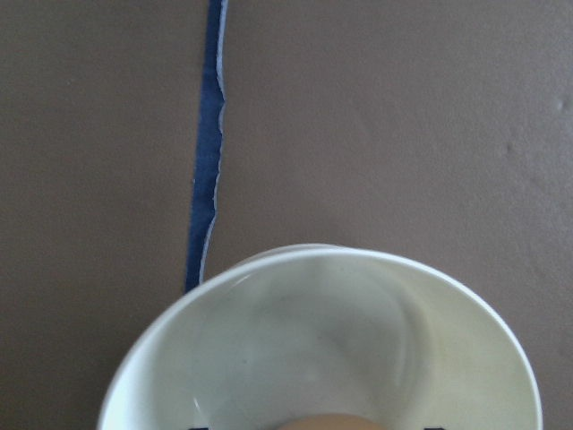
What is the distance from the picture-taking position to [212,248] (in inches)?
6.46

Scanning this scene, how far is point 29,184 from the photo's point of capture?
0.160m

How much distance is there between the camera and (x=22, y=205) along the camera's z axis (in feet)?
0.525

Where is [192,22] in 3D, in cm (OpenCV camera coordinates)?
(-3.7, -7.6, 16.3)

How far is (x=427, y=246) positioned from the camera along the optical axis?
0.169m

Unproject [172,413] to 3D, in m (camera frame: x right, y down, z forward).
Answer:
(-0.043, 0.074, 0.157)

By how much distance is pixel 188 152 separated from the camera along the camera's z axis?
0.163 m

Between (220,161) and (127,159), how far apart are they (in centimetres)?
3.6

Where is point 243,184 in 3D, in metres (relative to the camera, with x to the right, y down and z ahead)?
(-0.017, -0.013, 0.164)

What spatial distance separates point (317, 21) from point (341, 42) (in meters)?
0.013

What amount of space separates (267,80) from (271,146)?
0.086 ft

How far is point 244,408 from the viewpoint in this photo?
16.4 cm

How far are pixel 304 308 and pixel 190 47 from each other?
0.366ft

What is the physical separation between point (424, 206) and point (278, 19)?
9.4 cm

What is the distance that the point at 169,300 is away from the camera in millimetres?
164

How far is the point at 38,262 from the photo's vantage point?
0.160m

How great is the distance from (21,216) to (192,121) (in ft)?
0.247

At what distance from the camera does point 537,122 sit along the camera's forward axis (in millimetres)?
170
